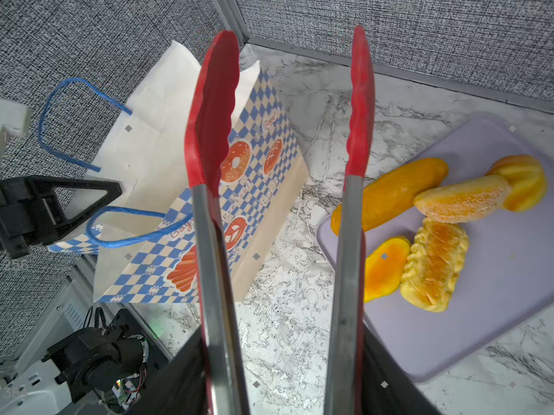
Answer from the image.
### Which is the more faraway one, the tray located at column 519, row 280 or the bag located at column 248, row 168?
the tray

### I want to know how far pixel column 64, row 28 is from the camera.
roughly 439mm

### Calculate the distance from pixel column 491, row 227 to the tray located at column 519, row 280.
roughly 77mm

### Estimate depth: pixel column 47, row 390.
roughly 341mm

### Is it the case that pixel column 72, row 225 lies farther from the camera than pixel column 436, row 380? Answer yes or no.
no

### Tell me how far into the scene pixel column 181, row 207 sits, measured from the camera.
roughly 233mm

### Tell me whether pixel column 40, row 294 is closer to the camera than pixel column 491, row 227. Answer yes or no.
no

